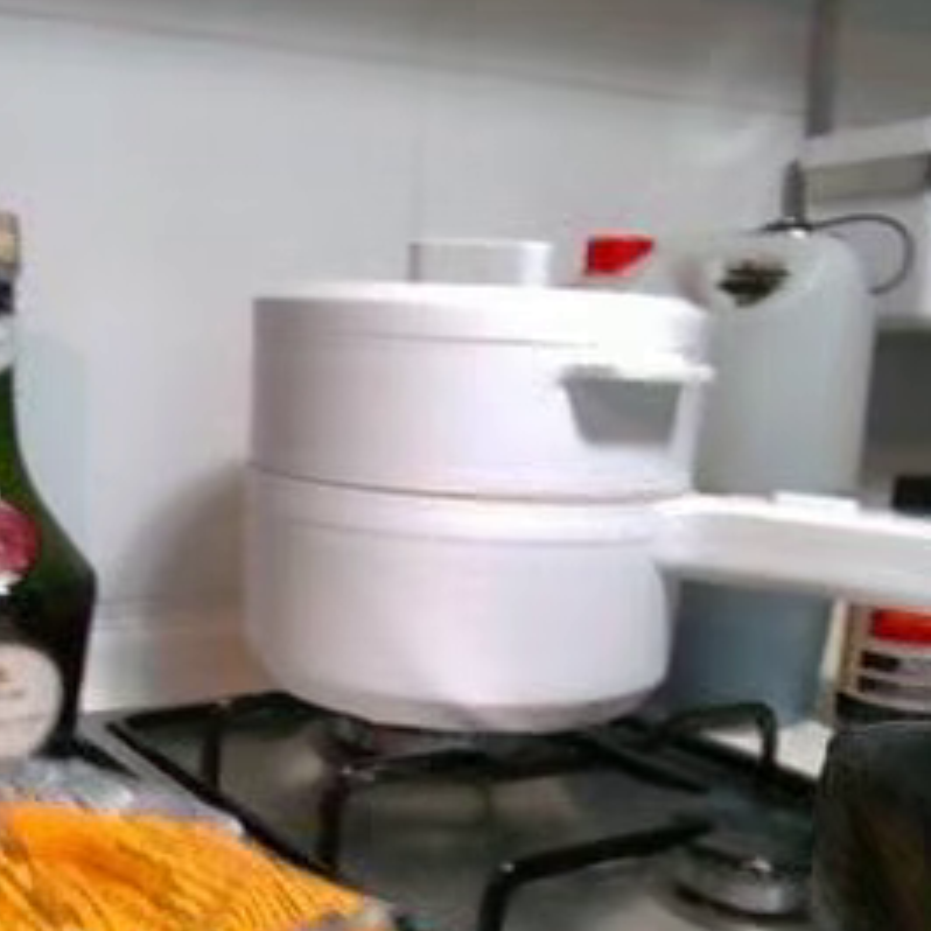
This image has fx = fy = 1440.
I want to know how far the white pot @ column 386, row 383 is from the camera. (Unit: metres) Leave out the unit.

0.535

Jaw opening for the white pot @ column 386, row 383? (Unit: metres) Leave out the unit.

0.074

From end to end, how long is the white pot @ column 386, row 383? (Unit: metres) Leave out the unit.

0.175

